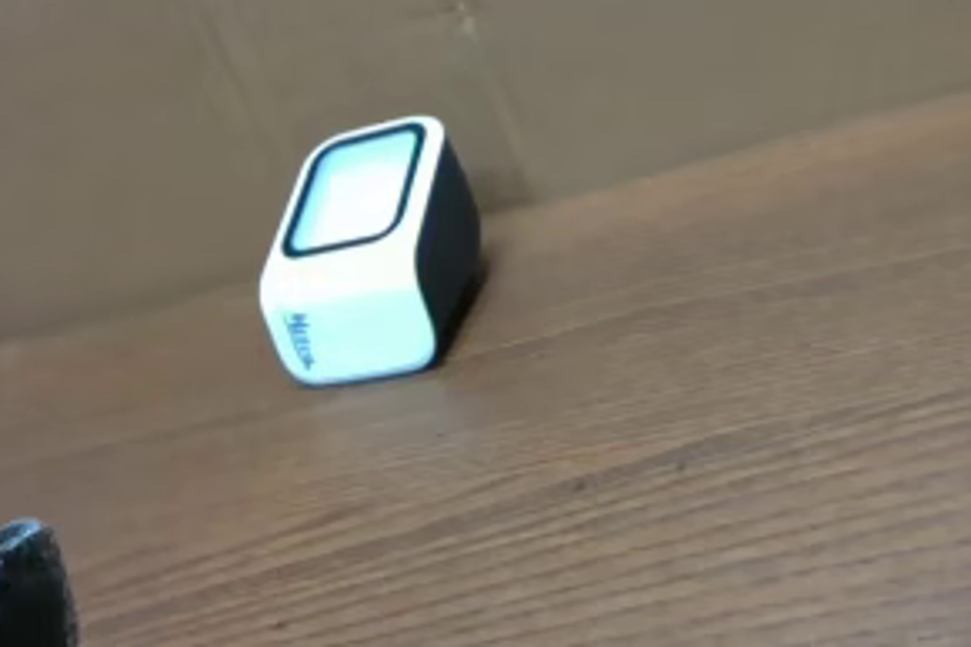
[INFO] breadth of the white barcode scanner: 113 millimeters
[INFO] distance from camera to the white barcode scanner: 513 millimeters
